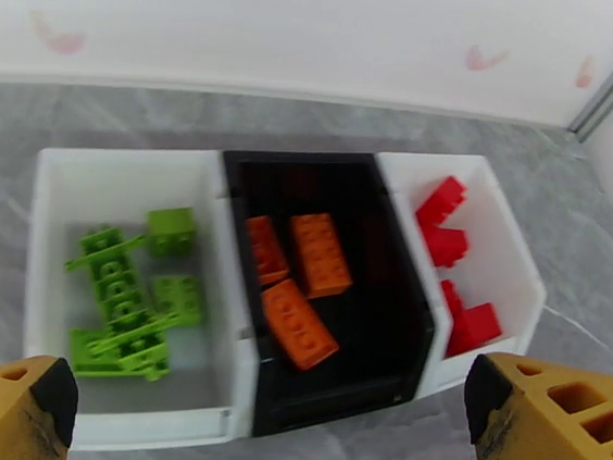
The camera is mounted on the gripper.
Operator: Distance from the end of the fingers to the black container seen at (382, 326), please. Use centimetres.
Robot: 24.0cm
Operator: Distance from the end of the fingers to the orange sloped lego seen at (297, 326), please. Use centimetres.
Robot: 23.1cm
Operator: Distance from the end of the fingers to the green lego seen at (171, 227), please. Use centimetres.
Robot: 23.1cm
Operator: Distance from the end of the fingers to the red lego seen at (448, 196), please. Use centimetres.
Robot: 30.5cm
